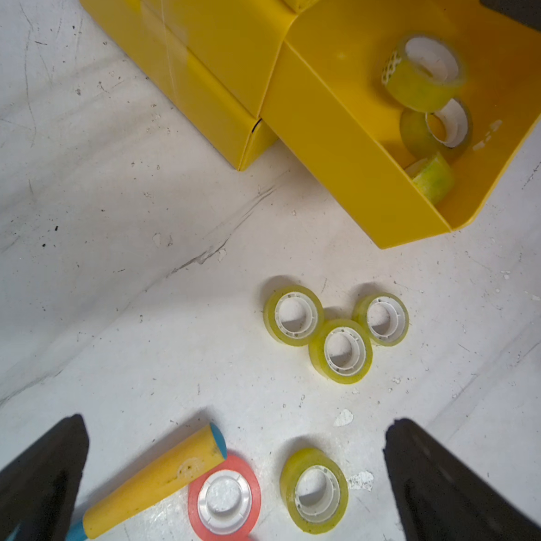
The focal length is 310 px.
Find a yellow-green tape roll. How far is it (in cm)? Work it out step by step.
Pixel: (314, 481)
Opposite edges: (285, 503), (344, 477)
Size in pixels = sqrt((344 - 285)**2 + (503 - 477)**2) = 64 px
Actual size ~ 4.8 cm
Distance from the camera = focal length * actual size / size in pixels = 310 * 4.8 / 64 = 23.2 cm
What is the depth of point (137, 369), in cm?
24.2
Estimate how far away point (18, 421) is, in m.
0.224
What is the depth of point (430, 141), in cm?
21.0
